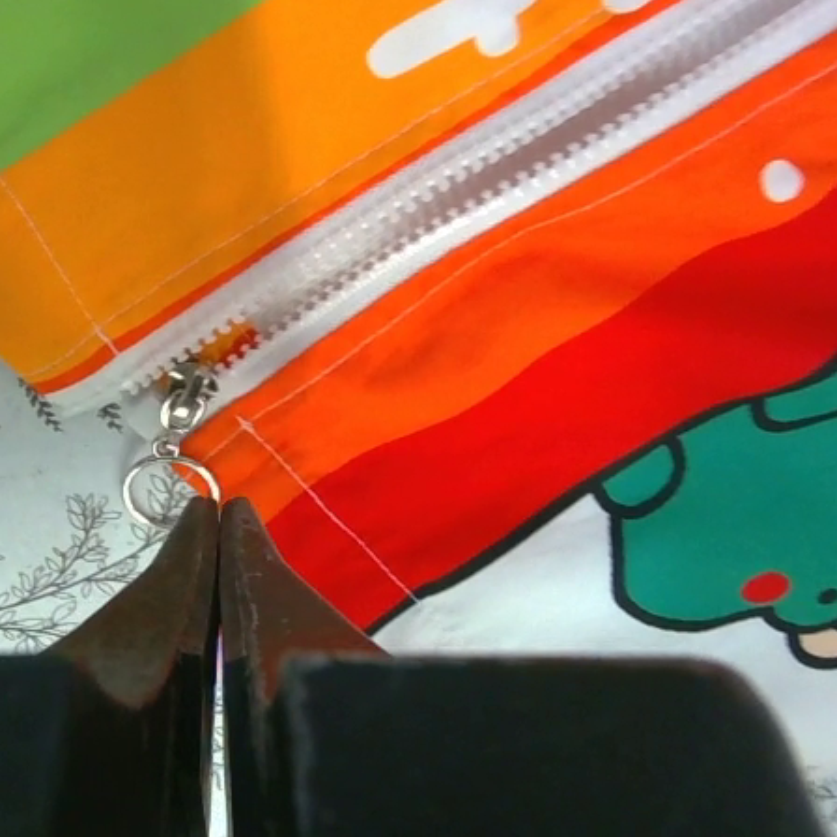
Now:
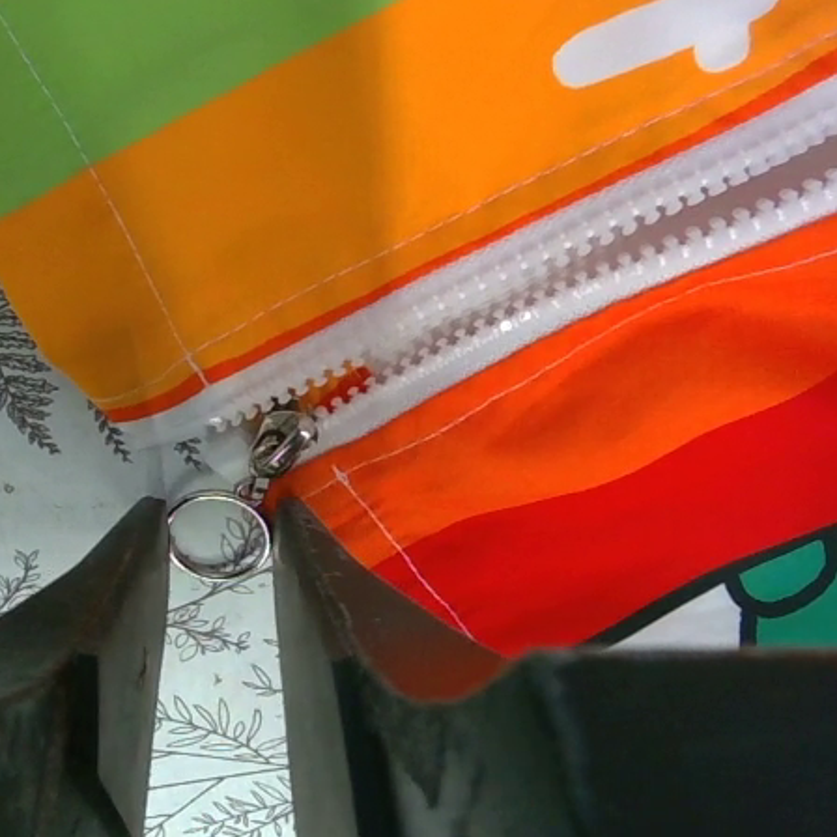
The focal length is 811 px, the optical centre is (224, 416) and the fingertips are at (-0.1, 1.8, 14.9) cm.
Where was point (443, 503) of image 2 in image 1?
[337, 441]
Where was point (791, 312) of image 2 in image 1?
[597, 246]
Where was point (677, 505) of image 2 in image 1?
[534, 424]
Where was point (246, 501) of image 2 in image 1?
[170, 460]
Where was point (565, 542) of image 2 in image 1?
[446, 467]
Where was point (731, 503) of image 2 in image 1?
[580, 418]
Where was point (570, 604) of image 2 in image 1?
[459, 524]
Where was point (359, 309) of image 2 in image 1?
[235, 275]
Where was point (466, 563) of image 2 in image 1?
[365, 495]
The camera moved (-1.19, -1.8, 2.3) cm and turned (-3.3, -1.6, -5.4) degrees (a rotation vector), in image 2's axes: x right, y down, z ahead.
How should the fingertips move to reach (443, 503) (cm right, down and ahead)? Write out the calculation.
Match in image 1: (337, 441)
Lens distortion: small
Without the rotation = (337, 441) rotated by (3.3, 1.6, 5.4) degrees = (359, 406)
Parallax in y = 406 - 503 = -97 px
Pixels from centre = 406 - 416 = -10 px
Depth = (focal length · move down - pixels from centre · move ahead) / parallax = (811 · (-1.8) - (-10) · 2.3) / (-97) = (-1459.8 - (-23)) / (-97) = -1436.8 / (-97) = 14.8 cm
Right of the camera = (x - centre x) · depth / focal length = (443 - 224) · 14.8 / 811 = 4.0 cm
Down from the camera = (y - centre y) · depth / focal length = (503 - 416) · 14.8 / 811 = 1.6 cm
Offset = (right, down, depth) - fingertips = (4.0, 1.6, 14.8) - (-0.1, 1.8, 14.9) = (4.1, -0.2, -0.1) cm
Between the fingers? maybe
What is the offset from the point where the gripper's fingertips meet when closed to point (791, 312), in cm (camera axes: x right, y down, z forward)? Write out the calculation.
Match in image 1: (597, 246)
Lens distortion: small
Without the rotation = (597, 246) rotated by (3.3, 1.6, 5.4) degrees = (647, 232)
Parallax in x = 647 - 791 = -144 px
Pixels from centre = 647 - 224 = 423 px
Depth = (focal length · move right - pixels from centre · move ahead) / parallax = (811 · (-1.19) - 423 · 2.3) / (-144) = (-965.09 - 972.9) / (-144) = -1937.99 / (-144) = 13.5 cm
Right of the camera ≈ 9.6 cm
Down from the camera ≈ -1.7 cm
Offset = (right, down, depth) - fingertips = (9.6, -1.7, 13.5) - (-0.1, 1.8, 14.9) = (9.7, -3.5, -1.4) cm
Between the fingers? no
